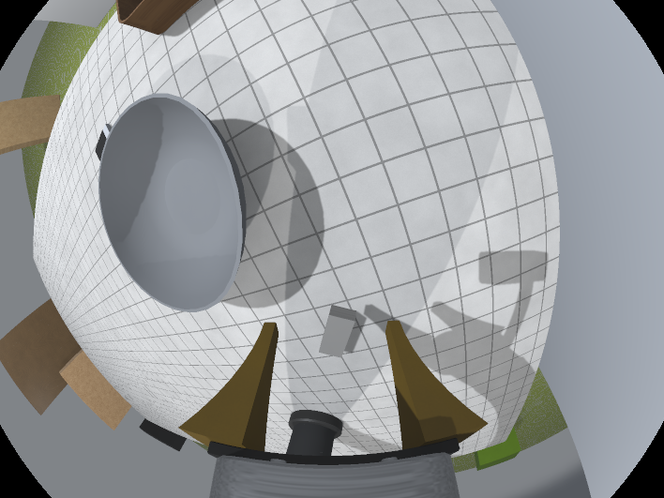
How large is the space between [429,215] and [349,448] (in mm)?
491

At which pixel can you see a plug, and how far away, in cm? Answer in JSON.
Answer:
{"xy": [102, 140], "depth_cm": 16.8}

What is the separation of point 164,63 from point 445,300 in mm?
365

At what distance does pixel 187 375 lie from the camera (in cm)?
33.7

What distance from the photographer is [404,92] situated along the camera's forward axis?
13.5 cm

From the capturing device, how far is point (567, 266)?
0.308 metres

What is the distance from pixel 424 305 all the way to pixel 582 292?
0.415m

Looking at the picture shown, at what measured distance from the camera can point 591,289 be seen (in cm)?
23.4

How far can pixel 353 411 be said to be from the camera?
0.289 metres

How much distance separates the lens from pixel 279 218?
7.35 inches

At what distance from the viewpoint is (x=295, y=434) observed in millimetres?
274

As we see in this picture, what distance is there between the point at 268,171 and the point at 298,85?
7.1cm

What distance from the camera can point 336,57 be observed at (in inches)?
5.13

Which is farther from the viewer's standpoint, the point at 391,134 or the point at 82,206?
the point at 82,206

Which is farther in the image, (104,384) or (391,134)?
(104,384)

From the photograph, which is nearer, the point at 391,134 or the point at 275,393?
the point at 391,134

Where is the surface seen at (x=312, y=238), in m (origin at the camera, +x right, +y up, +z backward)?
(-0.016, 0.008, -0.190)

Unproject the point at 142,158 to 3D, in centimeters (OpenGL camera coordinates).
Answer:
(-18.2, 8.7, -15.9)

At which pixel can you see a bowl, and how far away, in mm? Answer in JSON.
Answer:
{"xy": [173, 203], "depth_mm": 192}

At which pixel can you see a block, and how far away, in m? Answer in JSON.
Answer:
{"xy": [338, 330], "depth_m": 0.205}
